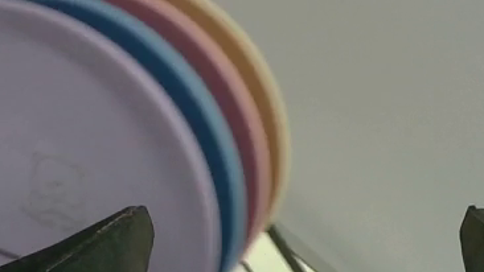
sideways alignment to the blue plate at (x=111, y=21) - 8 cm left
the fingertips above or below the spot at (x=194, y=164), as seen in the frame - below
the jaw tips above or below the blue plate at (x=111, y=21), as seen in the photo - below
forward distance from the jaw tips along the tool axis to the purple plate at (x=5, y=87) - 8 cm
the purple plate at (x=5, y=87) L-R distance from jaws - 13 cm left
